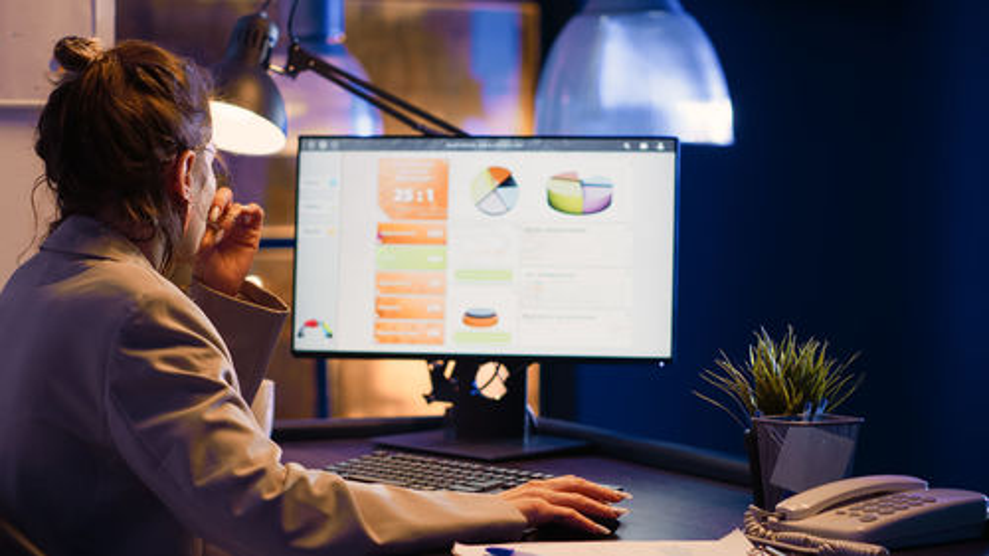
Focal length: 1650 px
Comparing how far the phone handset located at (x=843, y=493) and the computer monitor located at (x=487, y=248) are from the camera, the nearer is the phone handset.
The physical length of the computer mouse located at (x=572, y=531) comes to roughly 0.1 meters.
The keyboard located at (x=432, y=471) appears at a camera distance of 2.0 meters.
